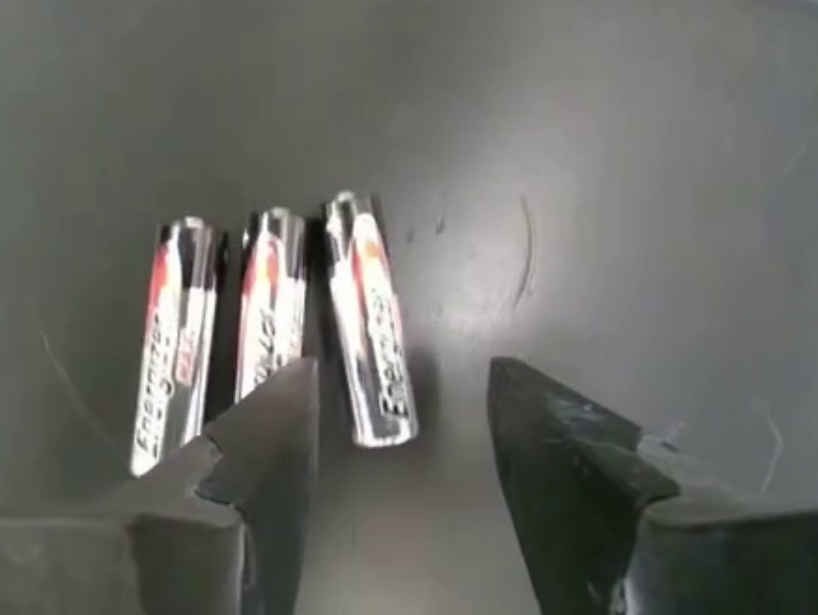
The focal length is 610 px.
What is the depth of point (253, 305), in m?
0.121
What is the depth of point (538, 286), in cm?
14.6
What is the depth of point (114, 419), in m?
0.134
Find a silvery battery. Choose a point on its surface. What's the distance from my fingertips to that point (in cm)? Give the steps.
Where the fingertips would meet: pixel (397, 384), depth ≈ 10.9 cm
Silvery battery: pixel (374, 361), depth ≈ 12.4 cm
Ahead = object depth - fingertip depth = 12.4 - 10.9 = 1.5 cm
Right of the fingertips ≈ -0.3 cm
Down from the fingertips ≈ -0.2 cm
Straight-line distance = √(ahead² + right² + down²) = √(1.5² + (-0.3)² + (-0.2)²) = 1.5 cm
